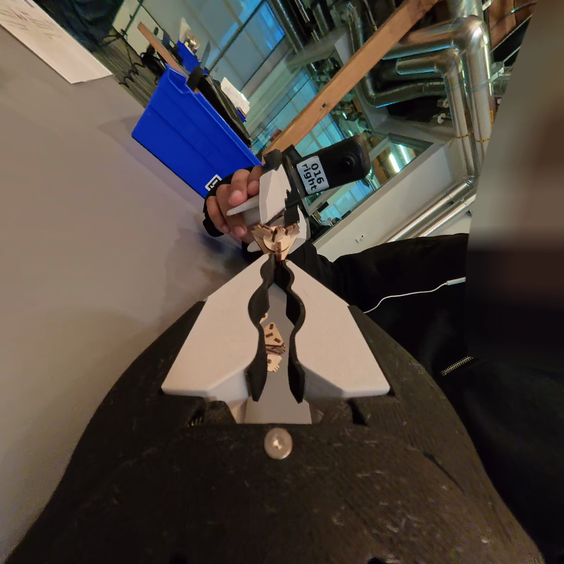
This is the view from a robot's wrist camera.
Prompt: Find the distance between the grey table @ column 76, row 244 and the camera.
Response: 0.15 m

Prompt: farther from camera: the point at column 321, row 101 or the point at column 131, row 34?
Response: the point at column 131, row 34

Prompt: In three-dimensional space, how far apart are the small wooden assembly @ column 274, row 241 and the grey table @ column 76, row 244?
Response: 0.13 m

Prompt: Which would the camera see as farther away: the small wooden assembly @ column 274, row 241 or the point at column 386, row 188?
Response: the point at column 386, row 188

